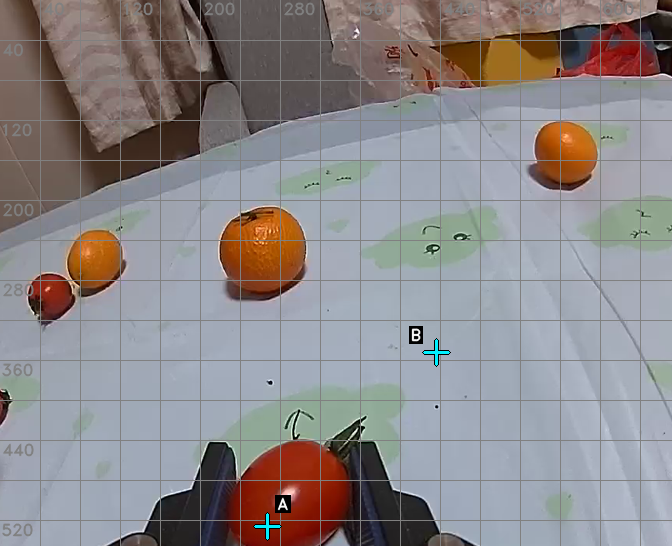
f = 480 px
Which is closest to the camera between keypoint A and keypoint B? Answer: Keypoint A
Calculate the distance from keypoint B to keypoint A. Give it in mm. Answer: 87 millimeters
